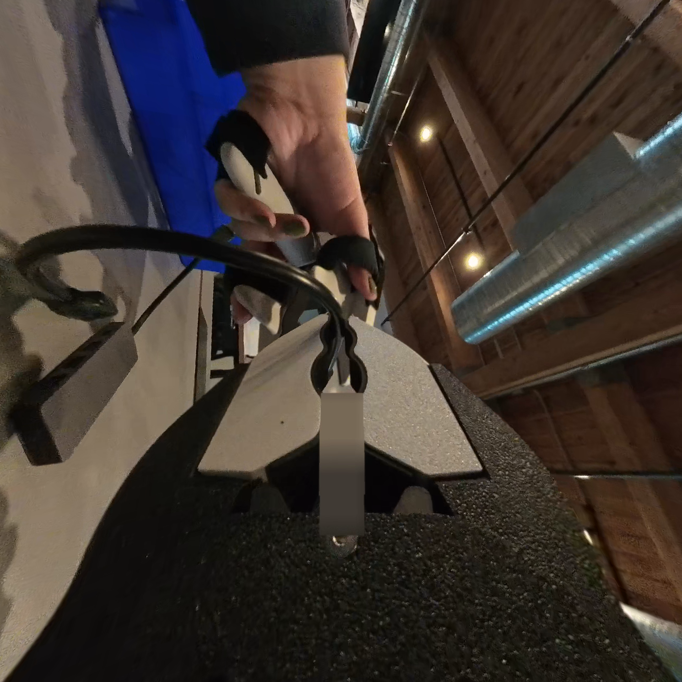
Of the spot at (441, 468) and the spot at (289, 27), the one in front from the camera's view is the spot at (441, 468).
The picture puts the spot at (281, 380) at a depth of 8.7 centimetres.
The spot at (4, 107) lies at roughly 11.6 centimetres from the camera.
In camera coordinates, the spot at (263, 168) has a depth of 15.9 centimetres.
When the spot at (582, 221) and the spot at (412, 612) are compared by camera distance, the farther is the spot at (582, 221).
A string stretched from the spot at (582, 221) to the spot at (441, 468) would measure 218.0 centimetres.
